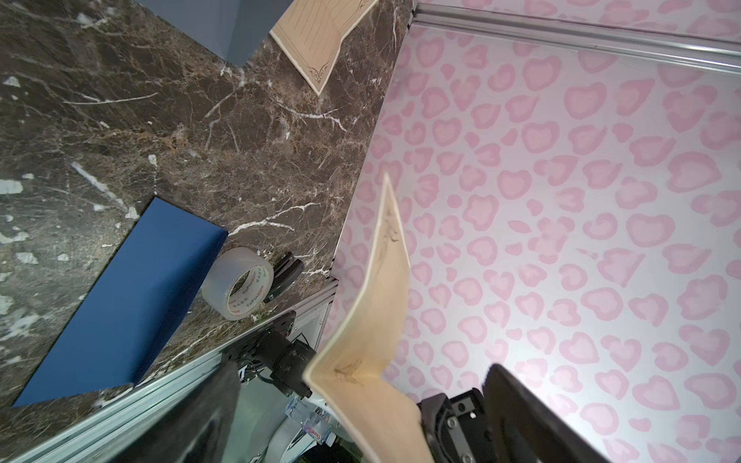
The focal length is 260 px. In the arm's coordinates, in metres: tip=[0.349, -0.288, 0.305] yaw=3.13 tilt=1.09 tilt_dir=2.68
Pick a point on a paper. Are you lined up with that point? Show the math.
Paper: at (315, 24)
Going straight down, the gripper lands at: (20, 147)
Error right in the picture ≈ 0.333 m
Error up in the picture ≈ 0.003 m
Picture right, in the arm's axes = (cos(yaw), sin(yaw)) = (cos(3.13), sin(3.13)) = (-1.000, 0.012)
Picture up, in the arm's axes = (-sin(yaw), cos(yaw)) = (-0.012, -1.000)
Move = error right * picture right + error up * picture up = 0.333 * (-1.000, 0.012) + 0.003 * (-0.012, -1.000) = (-0.333, 0.001) m
Target = tip + move = (0.349, -0.288) + (-0.333, 0.001) = (0.016, -0.287) m
Length of the move = sqrt((-0.333)^2 + 0.001^2) = 0.333 m
Lined up (within 0.02 m)? 0.333 >= 0.02, so no
